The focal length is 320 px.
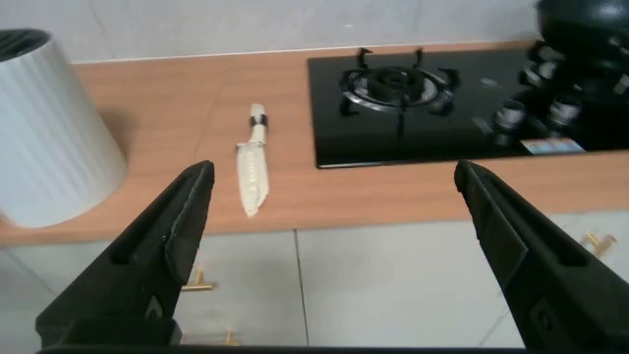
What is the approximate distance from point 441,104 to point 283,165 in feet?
1.051

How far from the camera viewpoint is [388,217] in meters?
0.419

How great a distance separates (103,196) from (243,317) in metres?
0.372

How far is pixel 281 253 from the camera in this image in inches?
19.09

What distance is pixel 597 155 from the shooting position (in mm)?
481

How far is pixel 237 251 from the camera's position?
1.546ft

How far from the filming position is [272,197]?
1.418 ft

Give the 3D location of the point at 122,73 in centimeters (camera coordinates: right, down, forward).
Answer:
(-42.5, -23.0, 71.6)

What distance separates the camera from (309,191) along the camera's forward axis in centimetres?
43.9

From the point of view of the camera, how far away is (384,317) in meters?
0.675

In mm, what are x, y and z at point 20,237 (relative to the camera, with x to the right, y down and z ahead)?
(-361, 77, 395)

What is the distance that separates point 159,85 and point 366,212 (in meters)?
0.519

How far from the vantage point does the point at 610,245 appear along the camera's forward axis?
49.1 cm

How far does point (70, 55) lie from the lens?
81.5 cm

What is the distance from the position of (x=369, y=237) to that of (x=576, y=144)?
1.205ft

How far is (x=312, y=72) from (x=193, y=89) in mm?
247

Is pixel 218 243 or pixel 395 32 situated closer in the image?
pixel 218 243

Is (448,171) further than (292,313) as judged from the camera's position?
No

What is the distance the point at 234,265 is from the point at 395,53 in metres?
0.625

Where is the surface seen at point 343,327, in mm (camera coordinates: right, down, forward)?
(69, 332, 697)

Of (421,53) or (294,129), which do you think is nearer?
(294,129)
